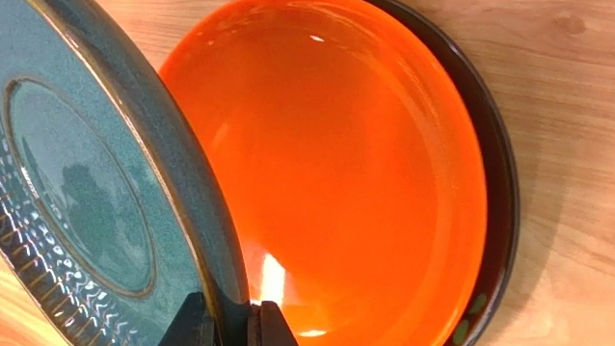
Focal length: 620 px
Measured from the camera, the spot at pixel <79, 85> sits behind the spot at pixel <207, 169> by 3 centimeters.
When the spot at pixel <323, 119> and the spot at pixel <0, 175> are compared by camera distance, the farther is the spot at pixel <323, 119>.
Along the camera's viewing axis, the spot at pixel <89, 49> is 11 centimeters out.
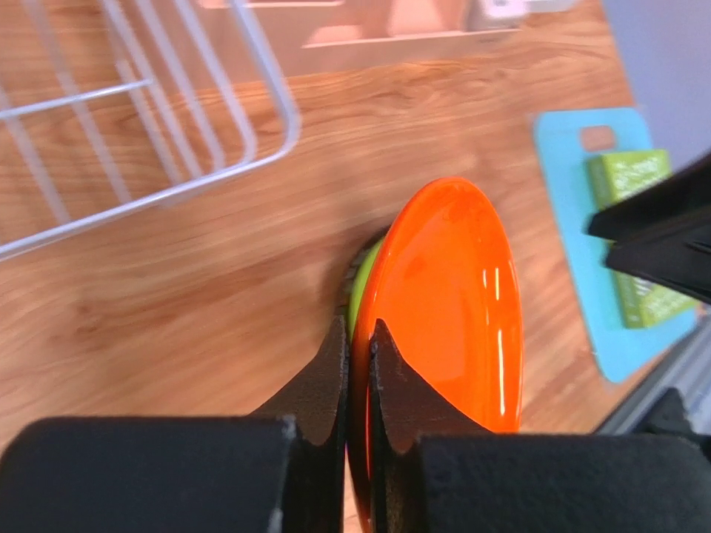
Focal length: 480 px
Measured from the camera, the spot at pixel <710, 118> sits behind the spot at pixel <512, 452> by 57 centimeters.
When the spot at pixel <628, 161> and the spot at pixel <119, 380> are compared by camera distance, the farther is the spot at pixel <628, 161>.
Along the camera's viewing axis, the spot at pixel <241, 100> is 32 centimeters out.
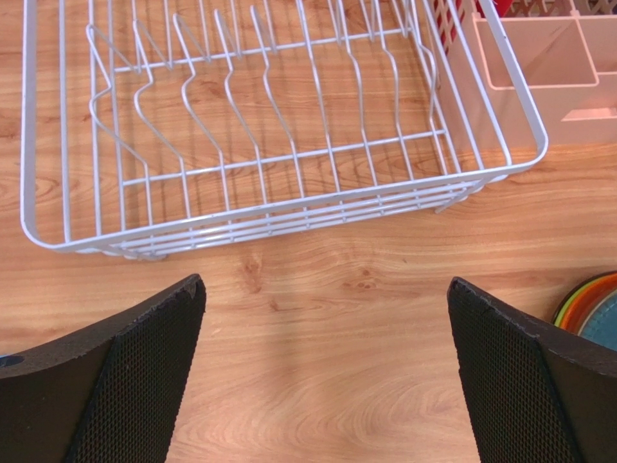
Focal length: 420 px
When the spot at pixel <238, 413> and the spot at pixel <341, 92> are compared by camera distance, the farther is the spot at pixel <341, 92>.
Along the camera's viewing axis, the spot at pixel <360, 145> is 35 centimeters out.
